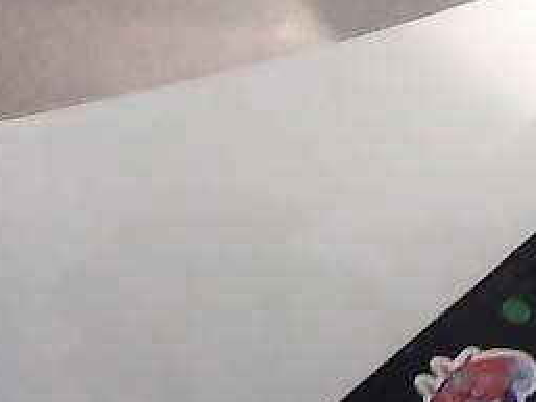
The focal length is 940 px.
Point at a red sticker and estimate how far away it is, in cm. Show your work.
Location: (476, 390)
Edges: (422, 399), (524, 399)
Span in the image = 524 - 422 = 102 px
Real span ≈ 3.4 cm
Distance = focal length × real span / span in the image = 940 × 3.4 / 102 = 31.3 cm
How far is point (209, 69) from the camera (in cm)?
143.5
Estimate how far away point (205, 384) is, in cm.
32.8
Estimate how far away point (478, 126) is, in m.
0.437
